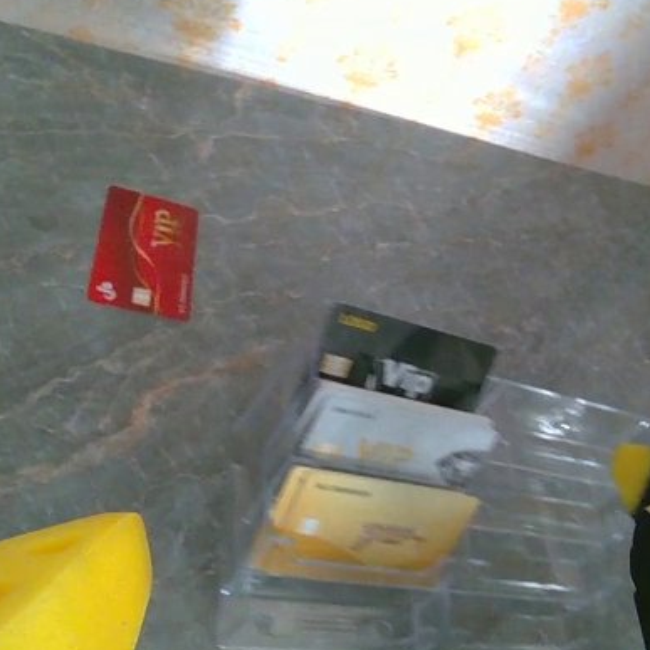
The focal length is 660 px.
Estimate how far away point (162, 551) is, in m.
0.288
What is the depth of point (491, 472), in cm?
41.0
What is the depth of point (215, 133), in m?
0.461
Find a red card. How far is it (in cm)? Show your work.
Position in the image: (145, 251)
Opposite edges: (98, 243), (194, 262)
Size in the image = √((194 - 98)² + (262 - 243)²) = 98 px
Real size ≈ 5.3 cm
Depth = focal length × real size / size in the image = 660 × 5.3 / 98 = 35.7 cm
